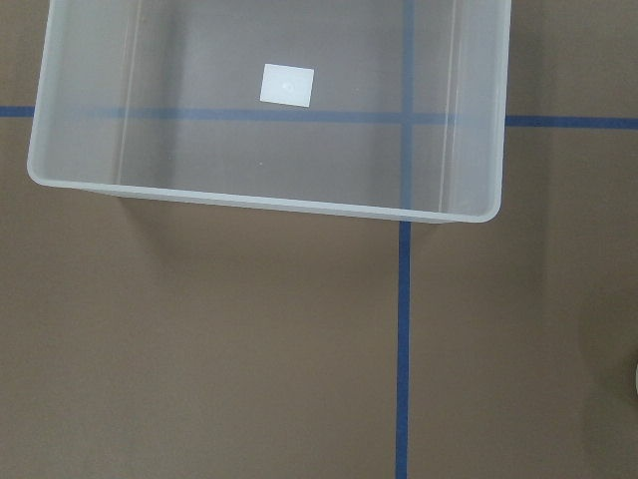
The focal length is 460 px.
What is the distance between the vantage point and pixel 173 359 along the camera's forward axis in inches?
15.95

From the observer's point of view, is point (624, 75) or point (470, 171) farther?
point (624, 75)

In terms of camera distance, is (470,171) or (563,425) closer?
(470,171)

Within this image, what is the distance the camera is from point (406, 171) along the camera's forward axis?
16.17 inches

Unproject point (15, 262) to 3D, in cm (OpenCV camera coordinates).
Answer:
(-27.1, 1.8, 41.2)

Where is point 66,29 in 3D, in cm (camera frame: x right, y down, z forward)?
(-18.6, -15.6, 33.9)

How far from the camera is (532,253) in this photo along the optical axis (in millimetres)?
406

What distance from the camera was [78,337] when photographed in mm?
407

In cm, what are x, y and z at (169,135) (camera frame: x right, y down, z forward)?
(-13.4, -9.6, 41.6)

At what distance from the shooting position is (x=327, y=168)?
0.41m

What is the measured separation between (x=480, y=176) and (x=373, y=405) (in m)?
0.21

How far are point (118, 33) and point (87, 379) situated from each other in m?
0.30

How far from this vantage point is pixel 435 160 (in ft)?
1.35

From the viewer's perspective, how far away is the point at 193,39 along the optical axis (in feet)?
1.38

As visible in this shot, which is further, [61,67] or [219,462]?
[219,462]

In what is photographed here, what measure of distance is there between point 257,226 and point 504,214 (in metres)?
0.22

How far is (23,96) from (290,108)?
24.6 centimetres

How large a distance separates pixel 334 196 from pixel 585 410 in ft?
0.93

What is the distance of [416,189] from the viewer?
1.344ft

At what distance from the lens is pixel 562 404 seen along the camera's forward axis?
0.40m

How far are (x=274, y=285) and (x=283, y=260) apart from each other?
0.02 metres
